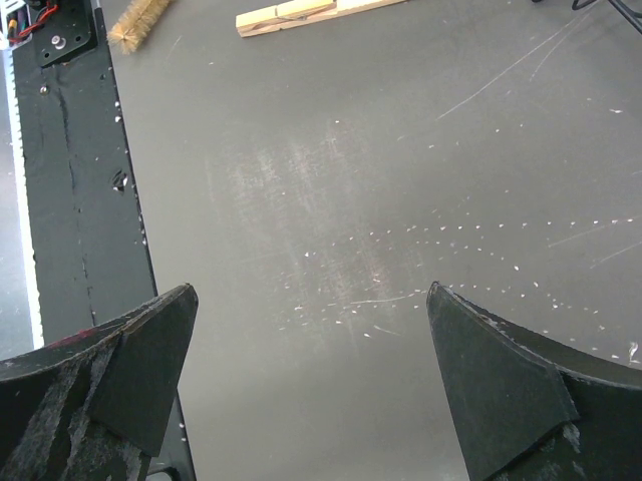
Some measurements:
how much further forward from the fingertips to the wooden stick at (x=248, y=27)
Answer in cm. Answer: 29.1 cm
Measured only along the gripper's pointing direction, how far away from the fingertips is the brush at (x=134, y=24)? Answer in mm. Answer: 326 mm
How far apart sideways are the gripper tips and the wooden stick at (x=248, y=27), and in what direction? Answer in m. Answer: left: 0.060 m
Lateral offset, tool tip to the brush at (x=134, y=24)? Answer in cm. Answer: left: 17.6 cm
